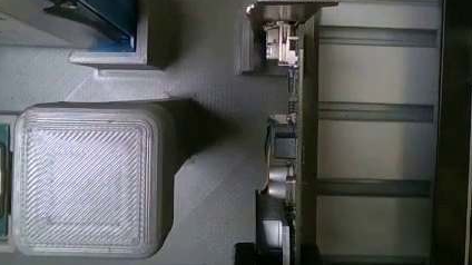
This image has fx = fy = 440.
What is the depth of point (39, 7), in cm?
12.6
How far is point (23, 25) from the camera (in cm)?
15.5
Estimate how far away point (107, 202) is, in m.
0.078
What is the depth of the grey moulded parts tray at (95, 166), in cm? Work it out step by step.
True span ≈ 2.7 cm
Edges: (100, 104), (100, 255)
Apparent span = 255 − 104 = 151 px
Distance from the camera = focal length × true span ÷ apparent span = 440 × 2.7 ÷ 151 = 7.9 cm
